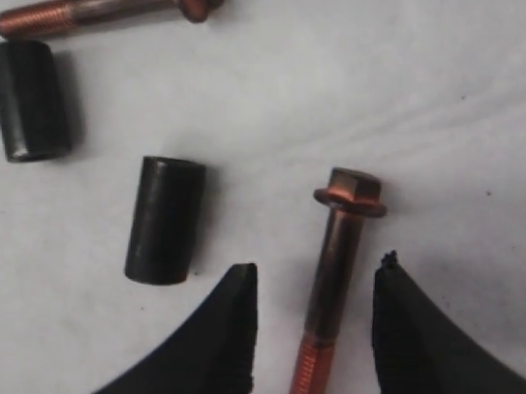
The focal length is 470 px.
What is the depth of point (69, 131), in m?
0.155
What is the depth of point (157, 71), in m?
0.152
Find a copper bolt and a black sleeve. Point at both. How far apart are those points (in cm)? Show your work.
Copper bolt: pixel (334, 268), depth ≈ 12.9 cm
Black sleeve: pixel (166, 219), depth ≈ 13.2 cm
Gap across the image ≈ 4.8 cm
Depth gap = 13.2 - 12.9 = 0.3 cm
Total distance = √(gap across the image² + depth gap²) = √(4.8² + 0.3²) = 4.8 cm
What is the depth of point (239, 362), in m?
0.098
